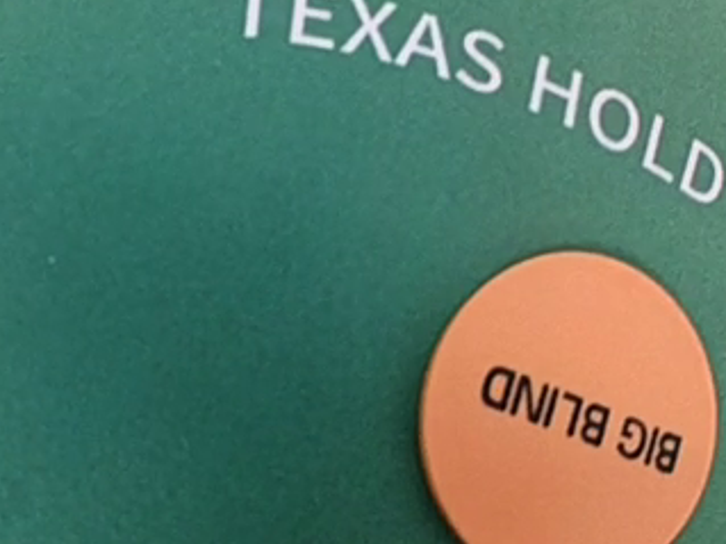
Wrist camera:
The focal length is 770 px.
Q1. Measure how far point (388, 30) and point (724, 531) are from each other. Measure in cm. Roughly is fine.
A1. 10

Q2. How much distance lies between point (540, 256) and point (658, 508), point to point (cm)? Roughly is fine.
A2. 4

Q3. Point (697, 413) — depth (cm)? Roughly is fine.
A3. 11

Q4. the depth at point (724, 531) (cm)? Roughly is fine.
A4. 11

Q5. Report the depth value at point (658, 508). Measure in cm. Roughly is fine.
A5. 11

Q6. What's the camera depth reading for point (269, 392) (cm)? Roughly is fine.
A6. 10

